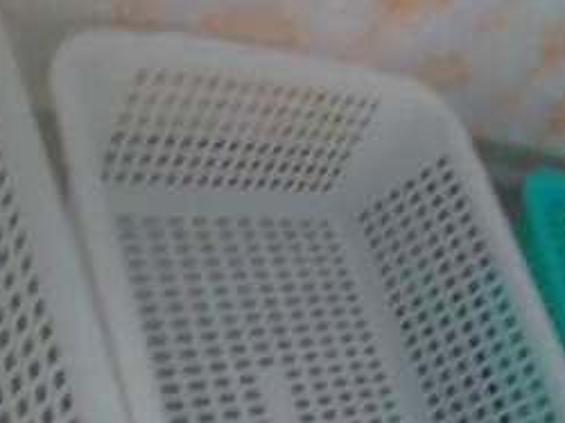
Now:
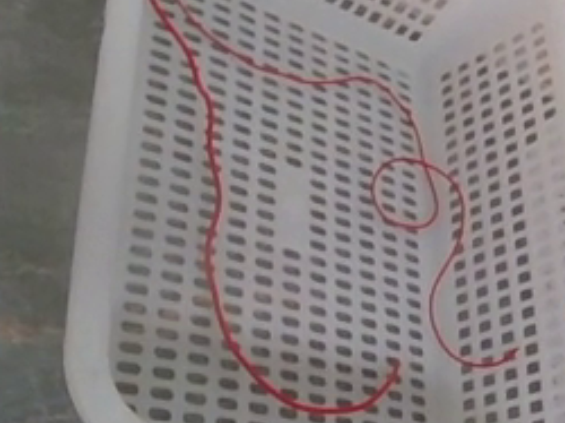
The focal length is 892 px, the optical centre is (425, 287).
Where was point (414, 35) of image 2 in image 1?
out of view
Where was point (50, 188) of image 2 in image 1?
out of view
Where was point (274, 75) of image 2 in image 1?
out of view
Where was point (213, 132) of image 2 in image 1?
out of view
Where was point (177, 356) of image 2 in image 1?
out of view
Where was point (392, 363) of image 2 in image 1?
out of view
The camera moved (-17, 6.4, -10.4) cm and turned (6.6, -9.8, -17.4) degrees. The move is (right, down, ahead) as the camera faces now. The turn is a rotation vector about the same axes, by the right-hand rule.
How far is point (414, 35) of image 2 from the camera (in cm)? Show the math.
In image 1: out of view, so can't triangulate
Depth ≈ 56.9 cm
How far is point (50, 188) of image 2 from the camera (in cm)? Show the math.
In image 1: out of view, so can't triangulate
Depth ≈ 40.3 cm
